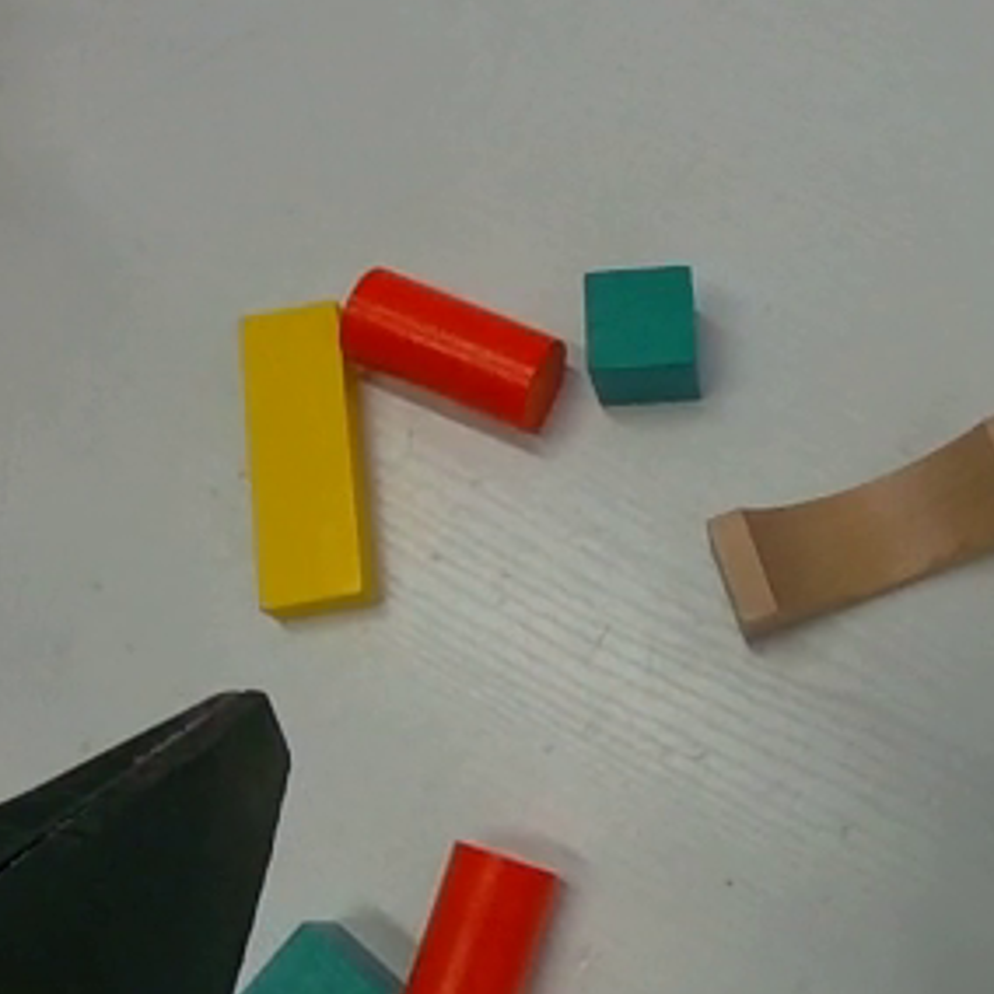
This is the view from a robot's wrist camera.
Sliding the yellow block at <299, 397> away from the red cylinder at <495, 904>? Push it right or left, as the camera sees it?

Left

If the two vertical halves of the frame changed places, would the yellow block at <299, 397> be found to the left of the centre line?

No

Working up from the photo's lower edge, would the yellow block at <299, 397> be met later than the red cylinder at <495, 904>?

Yes

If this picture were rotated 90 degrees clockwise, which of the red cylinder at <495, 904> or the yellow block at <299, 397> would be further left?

The red cylinder

